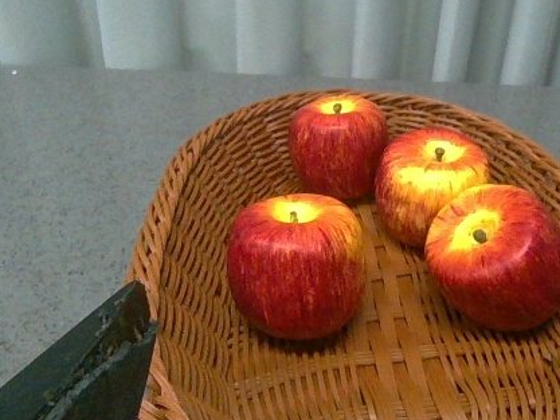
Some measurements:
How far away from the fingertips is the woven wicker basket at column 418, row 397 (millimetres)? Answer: 170mm from the fingertips.
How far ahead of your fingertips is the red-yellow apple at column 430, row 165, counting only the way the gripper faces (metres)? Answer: It's 0.194m.
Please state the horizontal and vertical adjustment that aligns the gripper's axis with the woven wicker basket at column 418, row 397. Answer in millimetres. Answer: Move 39mm right and 143mm down.
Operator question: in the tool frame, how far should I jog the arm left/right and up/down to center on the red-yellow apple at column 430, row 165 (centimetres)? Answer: Shift 5.8cm right and 8.2cm down.
